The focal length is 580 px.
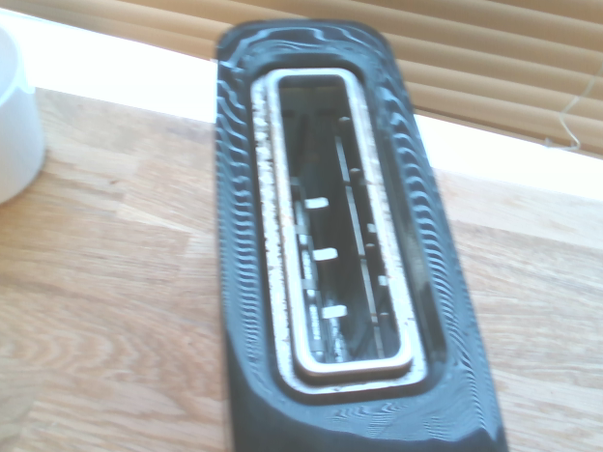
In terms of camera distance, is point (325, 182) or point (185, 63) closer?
point (325, 182)

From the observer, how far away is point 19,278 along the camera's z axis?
0.344 metres

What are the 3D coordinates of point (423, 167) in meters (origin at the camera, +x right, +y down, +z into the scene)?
(0.046, -0.022, 0.222)

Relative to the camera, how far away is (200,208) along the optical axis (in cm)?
38.0

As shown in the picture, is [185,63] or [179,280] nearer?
[179,280]

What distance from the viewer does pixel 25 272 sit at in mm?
346

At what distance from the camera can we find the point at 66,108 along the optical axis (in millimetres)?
410

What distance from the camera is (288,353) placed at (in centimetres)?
18.2

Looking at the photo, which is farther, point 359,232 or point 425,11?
point 425,11

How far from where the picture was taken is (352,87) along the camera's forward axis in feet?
0.797

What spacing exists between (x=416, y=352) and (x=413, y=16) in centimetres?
33.6

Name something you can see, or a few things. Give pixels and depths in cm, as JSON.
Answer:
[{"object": "toaster", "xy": [337, 257], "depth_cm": 24.3}]

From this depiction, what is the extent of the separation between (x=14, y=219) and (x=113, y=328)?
98mm

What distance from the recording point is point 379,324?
207 millimetres

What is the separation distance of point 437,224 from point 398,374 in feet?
0.186

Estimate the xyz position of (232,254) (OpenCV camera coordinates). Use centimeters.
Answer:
(-2.3, 1.0, 19.5)

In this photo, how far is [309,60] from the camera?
0.246m

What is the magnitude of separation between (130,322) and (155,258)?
4.2cm
